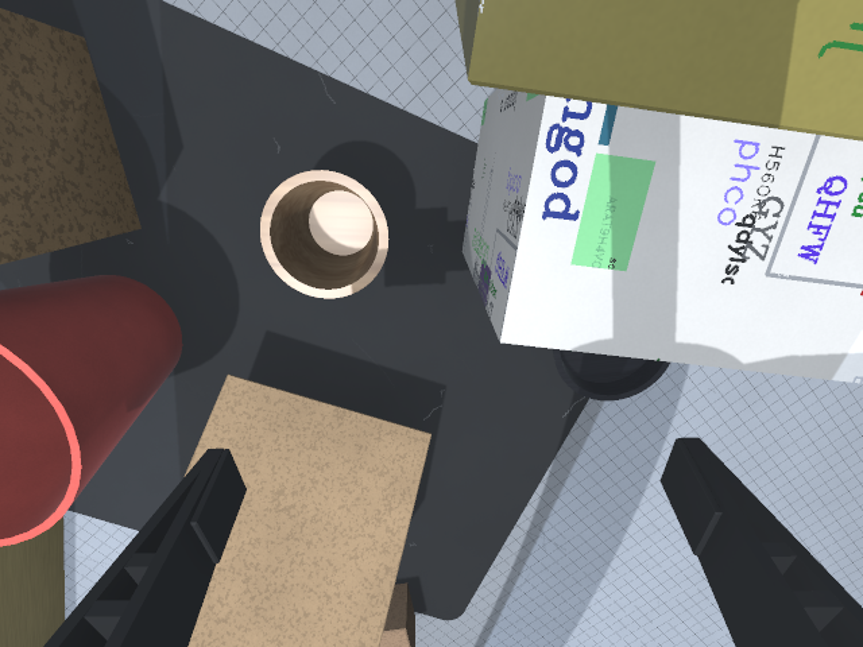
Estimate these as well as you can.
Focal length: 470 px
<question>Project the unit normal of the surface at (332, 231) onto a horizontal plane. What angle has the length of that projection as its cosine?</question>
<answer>about 90 degrees</answer>
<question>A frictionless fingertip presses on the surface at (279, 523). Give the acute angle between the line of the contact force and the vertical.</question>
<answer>about 40 degrees</answer>
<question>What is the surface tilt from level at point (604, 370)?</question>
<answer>about 0 degrees</answer>
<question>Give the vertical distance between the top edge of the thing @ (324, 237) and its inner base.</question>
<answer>about 4 cm</answer>
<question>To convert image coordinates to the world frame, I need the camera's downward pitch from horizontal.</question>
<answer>about 71 degrees</answer>
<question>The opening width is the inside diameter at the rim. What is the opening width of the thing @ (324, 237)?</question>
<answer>about 4 cm</answer>
